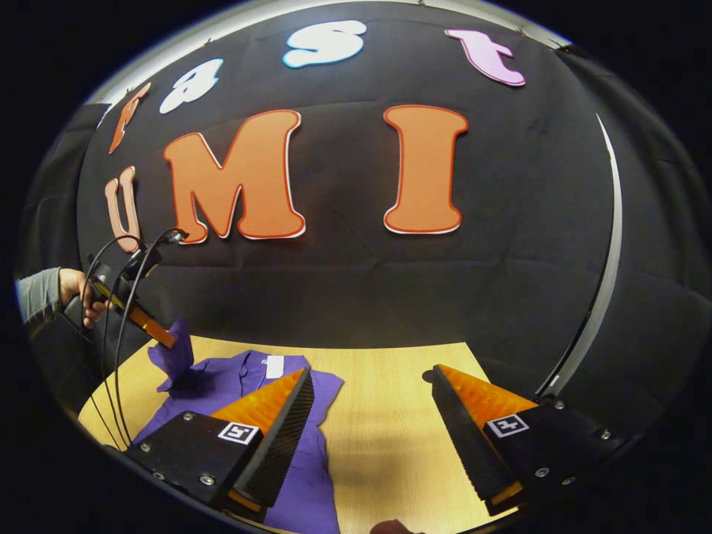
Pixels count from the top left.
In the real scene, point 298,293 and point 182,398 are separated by 42.7 centimeters, point to point.
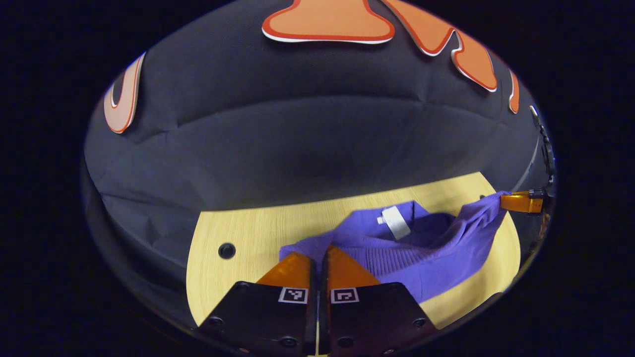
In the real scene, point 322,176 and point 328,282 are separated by 24.1 centimeters, point to point.
